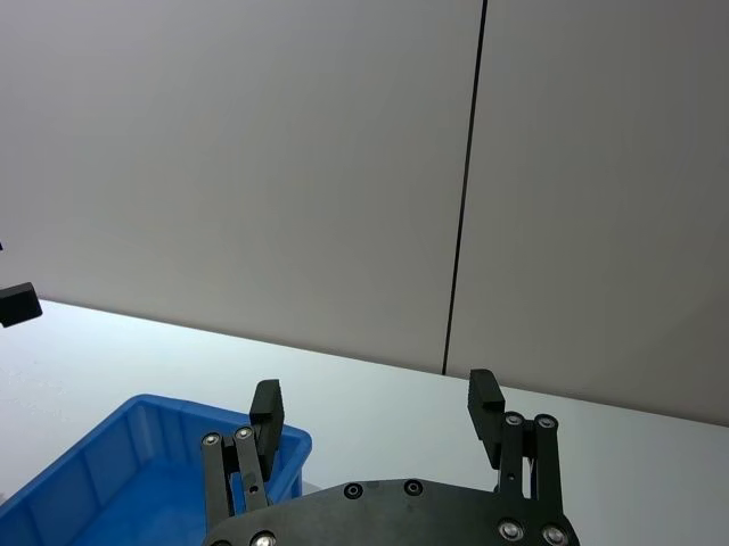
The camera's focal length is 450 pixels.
1. what depth is the spot at pixel column 345, row 89 at
approx. 48.4cm
2. distance camera the spot at pixel column 211, row 228
approx. 60.5cm
3. Find the difference in distance from the camera, the spot at pixel column 664, row 479 versus the spot at pixel column 17, row 502.
approx. 11.9cm
4. please estimate depth for the spot at pixel column 210, row 143
approx. 55.7cm
5. How far is the spot at pixel column 157, row 381 to the spot at pixel column 210, row 143?
approx. 30.1cm
